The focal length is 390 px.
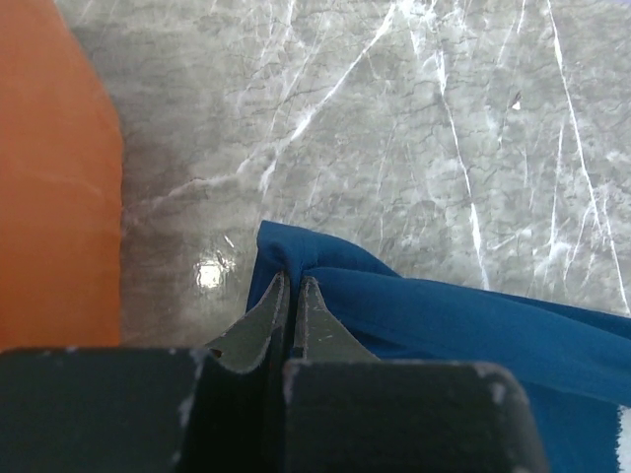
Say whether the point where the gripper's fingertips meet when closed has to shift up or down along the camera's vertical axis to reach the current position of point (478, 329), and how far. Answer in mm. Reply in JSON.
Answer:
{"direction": "down", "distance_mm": 37}

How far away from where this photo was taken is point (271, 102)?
0.244m

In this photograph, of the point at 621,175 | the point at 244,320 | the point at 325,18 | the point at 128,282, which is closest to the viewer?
the point at 244,320

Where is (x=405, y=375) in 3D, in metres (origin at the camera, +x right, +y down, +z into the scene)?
(0.008, 0.012, 0.032)

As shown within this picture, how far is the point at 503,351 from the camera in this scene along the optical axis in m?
0.237

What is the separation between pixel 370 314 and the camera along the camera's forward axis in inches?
7.62

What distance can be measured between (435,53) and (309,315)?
24.1 cm

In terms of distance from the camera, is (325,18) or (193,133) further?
(325,18)

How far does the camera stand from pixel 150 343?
21.7cm

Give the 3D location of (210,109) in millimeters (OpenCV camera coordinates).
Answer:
(-64, -80, 237)

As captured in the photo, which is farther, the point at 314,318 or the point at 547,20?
the point at 547,20

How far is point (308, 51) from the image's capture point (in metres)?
0.252

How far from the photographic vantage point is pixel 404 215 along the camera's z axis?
0.252 metres

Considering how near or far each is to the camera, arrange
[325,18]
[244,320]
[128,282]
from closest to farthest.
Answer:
[244,320]
[128,282]
[325,18]

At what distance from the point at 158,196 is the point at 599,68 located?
335mm

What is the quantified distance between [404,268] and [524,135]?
0.134 metres

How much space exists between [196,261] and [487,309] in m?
0.178

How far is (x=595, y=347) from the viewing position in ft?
0.827

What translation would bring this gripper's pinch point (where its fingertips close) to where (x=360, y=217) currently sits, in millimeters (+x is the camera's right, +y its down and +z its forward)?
(35, -32, 97)

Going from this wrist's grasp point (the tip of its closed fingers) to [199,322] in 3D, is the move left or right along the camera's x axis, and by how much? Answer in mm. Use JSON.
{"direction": "left", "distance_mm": 60}

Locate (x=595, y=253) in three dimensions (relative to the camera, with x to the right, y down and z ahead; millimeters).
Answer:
(202, 11, 275)

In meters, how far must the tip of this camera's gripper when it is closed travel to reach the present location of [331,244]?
0.085

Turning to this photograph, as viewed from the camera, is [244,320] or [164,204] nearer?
[244,320]

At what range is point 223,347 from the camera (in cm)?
8.0

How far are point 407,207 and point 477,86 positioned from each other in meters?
0.105

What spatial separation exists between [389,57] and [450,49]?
47mm

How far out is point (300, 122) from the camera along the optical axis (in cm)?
24.6
